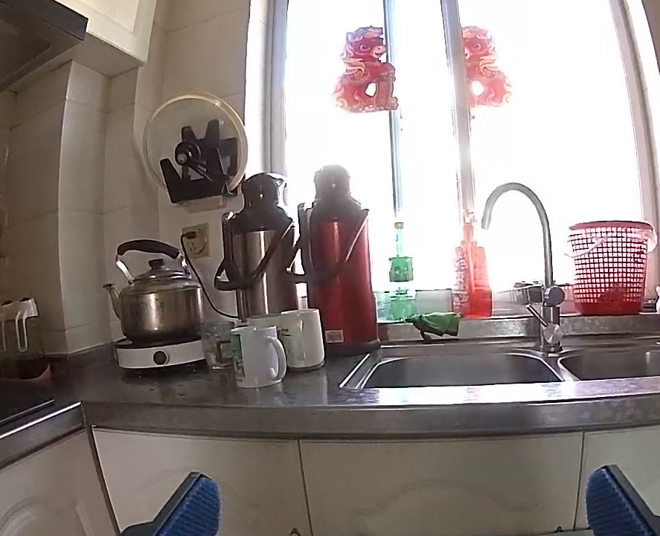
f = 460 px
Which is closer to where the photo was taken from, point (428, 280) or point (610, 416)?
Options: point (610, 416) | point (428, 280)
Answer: point (610, 416)
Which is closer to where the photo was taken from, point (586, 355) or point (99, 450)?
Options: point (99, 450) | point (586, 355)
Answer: point (99, 450)
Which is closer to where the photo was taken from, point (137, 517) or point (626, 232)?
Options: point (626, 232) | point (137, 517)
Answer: point (137, 517)
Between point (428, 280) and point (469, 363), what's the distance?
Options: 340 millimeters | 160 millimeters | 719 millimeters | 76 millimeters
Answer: 340 millimeters
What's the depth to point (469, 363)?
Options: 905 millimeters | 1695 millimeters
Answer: 905 millimeters
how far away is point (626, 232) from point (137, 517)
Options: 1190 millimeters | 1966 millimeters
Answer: 1190 millimeters
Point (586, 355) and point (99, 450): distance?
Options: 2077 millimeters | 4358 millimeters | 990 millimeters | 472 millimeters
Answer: 990 millimeters
